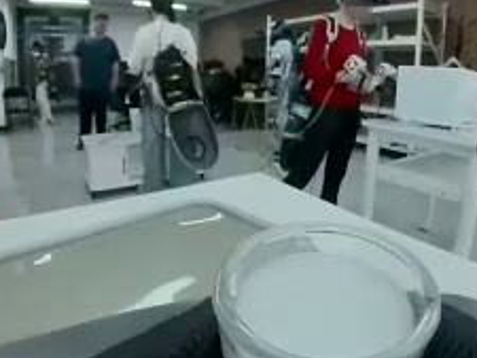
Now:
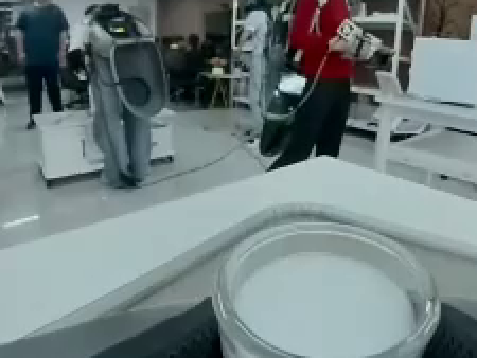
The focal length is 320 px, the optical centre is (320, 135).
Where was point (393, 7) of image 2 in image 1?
[412, 30]
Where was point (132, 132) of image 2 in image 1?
[169, 151]
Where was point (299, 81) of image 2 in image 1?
[307, 108]
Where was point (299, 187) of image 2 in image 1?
[220, 192]
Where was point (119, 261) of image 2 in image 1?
[100, 219]
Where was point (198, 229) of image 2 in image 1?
[144, 209]
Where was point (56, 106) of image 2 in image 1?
[101, 128]
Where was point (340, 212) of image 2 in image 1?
[223, 205]
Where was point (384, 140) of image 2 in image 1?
[372, 160]
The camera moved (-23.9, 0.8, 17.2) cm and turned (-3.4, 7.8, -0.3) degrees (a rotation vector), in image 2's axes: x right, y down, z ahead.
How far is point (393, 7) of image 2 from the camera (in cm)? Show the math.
Match in image 1: (412, 30)
Lens distortion: too large to triangulate
Depth by eye ≈ 400.3 cm
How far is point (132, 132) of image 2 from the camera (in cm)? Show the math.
Match in image 1: (169, 151)
Lens distortion: too large to triangulate
Depth by eye ≈ 193.7 cm
